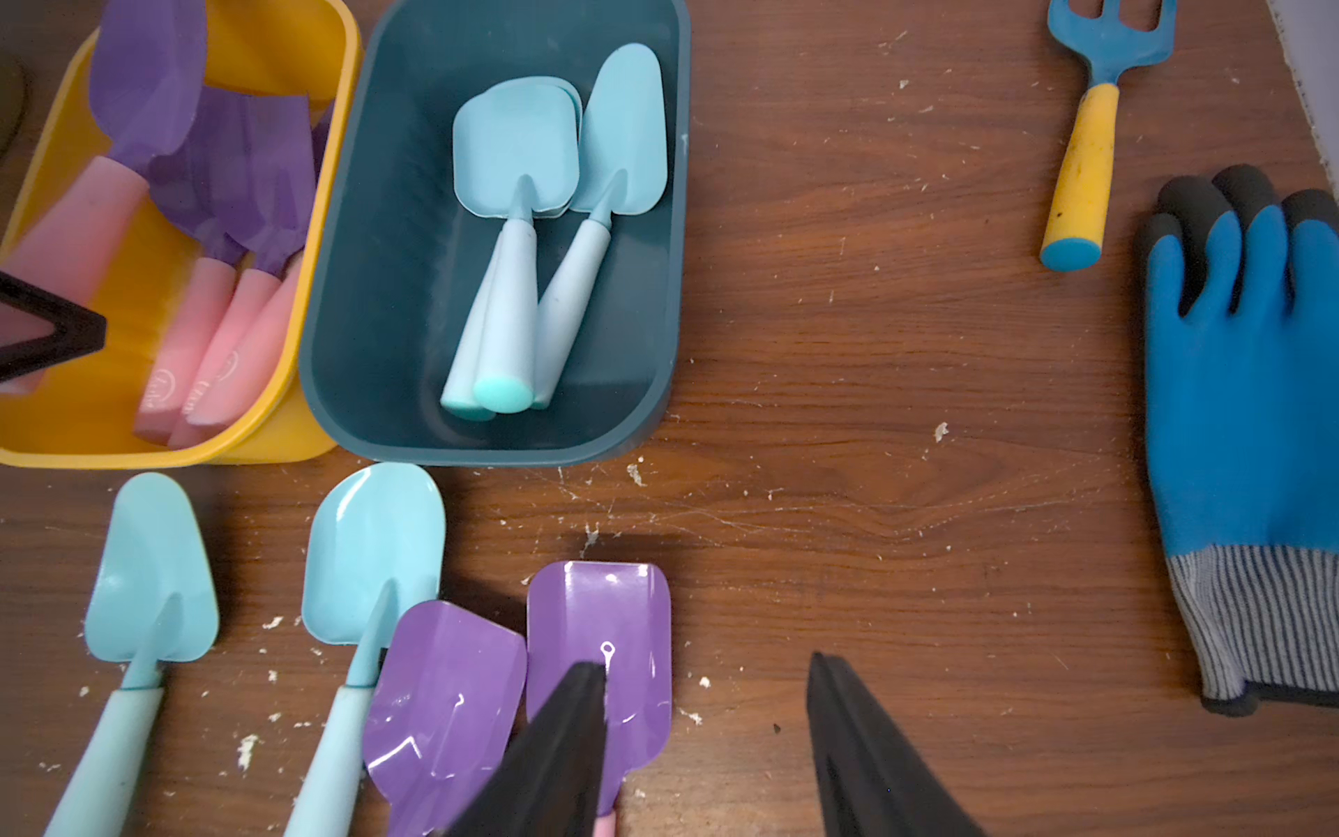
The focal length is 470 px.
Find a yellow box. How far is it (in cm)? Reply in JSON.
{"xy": [286, 47], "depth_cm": 27.4}
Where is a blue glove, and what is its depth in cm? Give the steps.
Location: (1238, 257)
Edge pixels: (1238, 166), (1238, 715)
Size in the image = 715 - 166 = 549 px
Real size ≈ 25.6 cm
Depth = focal length * real size / size in the image = 470 * 25.6 / 549 = 21.9 cm
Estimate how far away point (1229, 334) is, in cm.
23.4
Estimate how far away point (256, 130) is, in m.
0.28
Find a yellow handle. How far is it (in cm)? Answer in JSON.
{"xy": [1071, 245], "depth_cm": 24.7}
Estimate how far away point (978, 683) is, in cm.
22.0
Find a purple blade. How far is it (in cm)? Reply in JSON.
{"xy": [597, 608], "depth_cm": 22.3}
